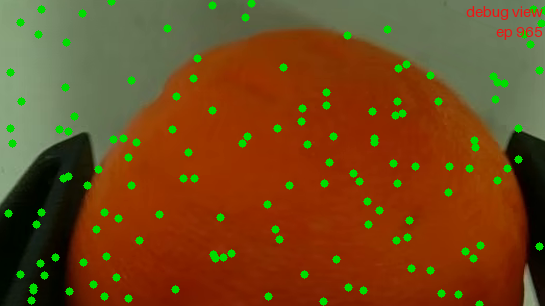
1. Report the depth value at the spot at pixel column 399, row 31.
about 0.151 m
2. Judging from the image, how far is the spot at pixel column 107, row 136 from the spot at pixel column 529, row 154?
about 0.093 m
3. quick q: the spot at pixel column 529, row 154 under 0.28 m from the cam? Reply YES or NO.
YES
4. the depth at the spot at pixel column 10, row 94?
about 0.161 m
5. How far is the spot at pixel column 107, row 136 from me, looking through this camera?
about 0.161 m
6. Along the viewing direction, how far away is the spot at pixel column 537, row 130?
about 0.153 m
